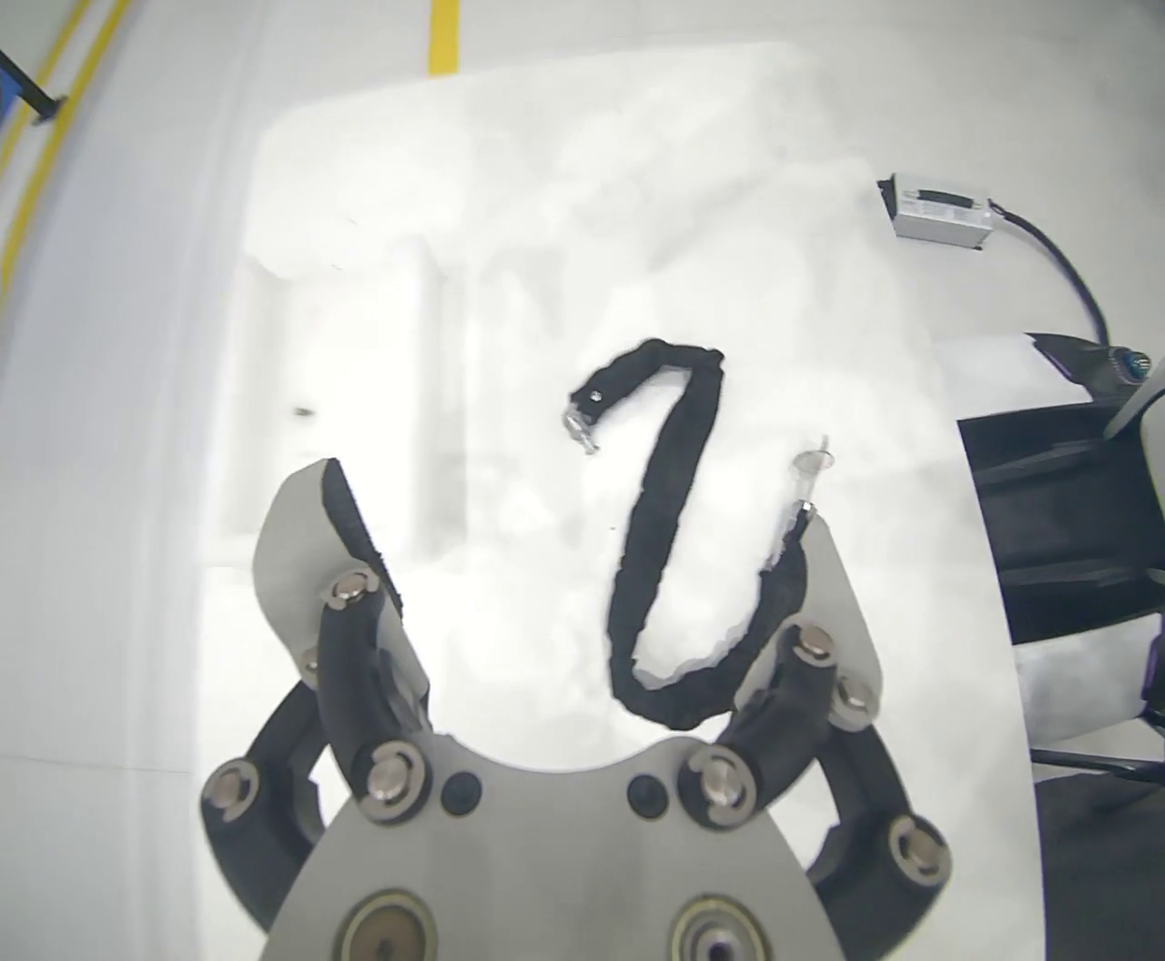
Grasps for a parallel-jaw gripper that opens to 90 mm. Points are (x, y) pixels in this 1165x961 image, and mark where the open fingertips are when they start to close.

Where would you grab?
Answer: [[377, 397], [437, 393]]

